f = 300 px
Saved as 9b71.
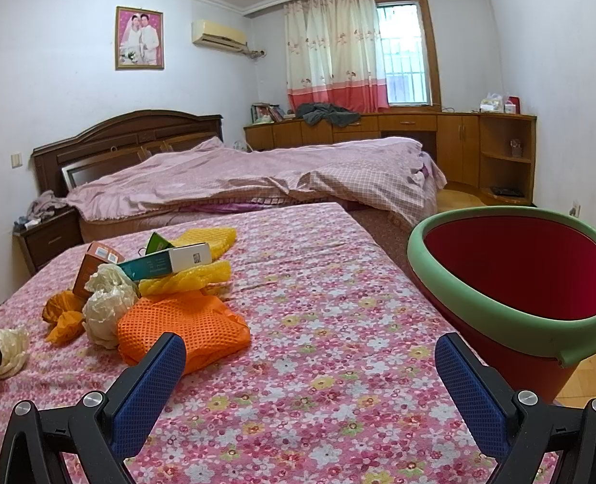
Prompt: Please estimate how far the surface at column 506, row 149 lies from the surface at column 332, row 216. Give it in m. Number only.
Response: 2.46

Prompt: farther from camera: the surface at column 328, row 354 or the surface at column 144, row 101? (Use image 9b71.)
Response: surface at column 144, row 101

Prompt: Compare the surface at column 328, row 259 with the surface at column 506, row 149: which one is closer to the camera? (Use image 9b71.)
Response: surface at column 328, row 259

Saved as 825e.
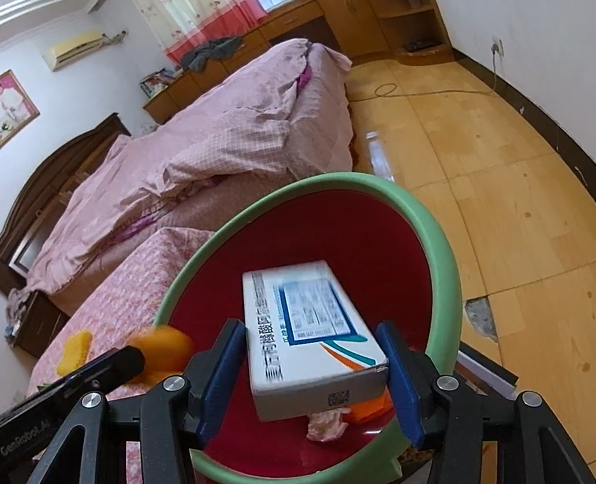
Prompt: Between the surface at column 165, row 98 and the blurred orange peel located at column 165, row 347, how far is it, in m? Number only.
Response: 3.54

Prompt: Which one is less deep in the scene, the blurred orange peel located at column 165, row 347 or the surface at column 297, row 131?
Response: blurred orange peel located at column 165, row 347

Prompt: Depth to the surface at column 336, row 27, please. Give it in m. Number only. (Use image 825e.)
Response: 2.16

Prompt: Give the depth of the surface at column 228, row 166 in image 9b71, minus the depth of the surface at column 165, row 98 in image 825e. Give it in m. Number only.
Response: -1.09

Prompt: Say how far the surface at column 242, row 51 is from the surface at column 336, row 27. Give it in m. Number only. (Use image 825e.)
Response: 0.95

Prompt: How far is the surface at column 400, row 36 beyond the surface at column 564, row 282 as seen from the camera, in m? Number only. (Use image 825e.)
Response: 1.36

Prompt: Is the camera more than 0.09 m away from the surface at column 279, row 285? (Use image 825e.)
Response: yes

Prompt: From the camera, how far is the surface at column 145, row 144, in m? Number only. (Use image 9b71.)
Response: 2.22

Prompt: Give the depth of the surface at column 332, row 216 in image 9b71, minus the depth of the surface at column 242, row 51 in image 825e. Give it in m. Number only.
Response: -2.04

